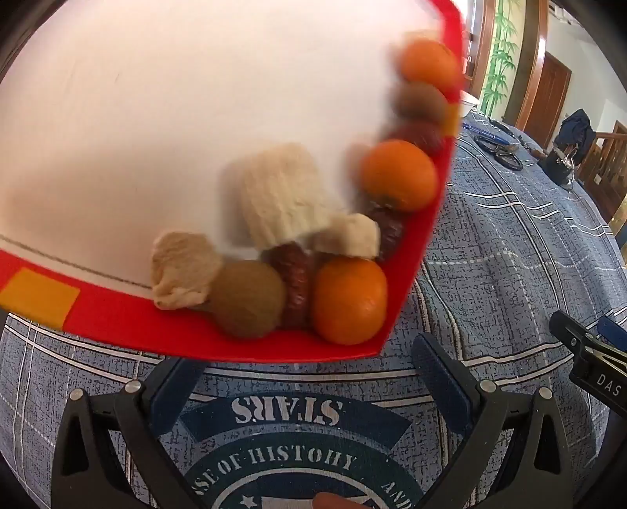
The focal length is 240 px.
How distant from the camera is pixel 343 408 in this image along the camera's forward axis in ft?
0.307

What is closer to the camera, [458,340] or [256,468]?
[256,468]

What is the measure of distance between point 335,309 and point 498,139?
48.4cm

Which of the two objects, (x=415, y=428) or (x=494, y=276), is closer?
(x=415, y=428)

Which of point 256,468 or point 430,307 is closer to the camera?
point 256,468

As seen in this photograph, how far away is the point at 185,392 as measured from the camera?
7.5 centimetres

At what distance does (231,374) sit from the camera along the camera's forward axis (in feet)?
0.332

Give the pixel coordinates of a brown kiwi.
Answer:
(246,299)

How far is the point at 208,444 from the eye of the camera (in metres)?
0.079

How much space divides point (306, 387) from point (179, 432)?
67mm

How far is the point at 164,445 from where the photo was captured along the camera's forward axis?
7.5 centimetres

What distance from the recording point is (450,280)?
133mm

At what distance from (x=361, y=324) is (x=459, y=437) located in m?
0.084

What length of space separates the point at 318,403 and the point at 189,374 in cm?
5.7

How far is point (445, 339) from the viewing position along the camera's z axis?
0.109 m

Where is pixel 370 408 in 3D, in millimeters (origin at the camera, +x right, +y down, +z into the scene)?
(27, 64, 93)

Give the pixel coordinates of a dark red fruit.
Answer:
(294,274)

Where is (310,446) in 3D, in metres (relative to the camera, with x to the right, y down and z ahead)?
(0.000, 0.078, 0.083)

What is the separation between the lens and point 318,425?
89mm
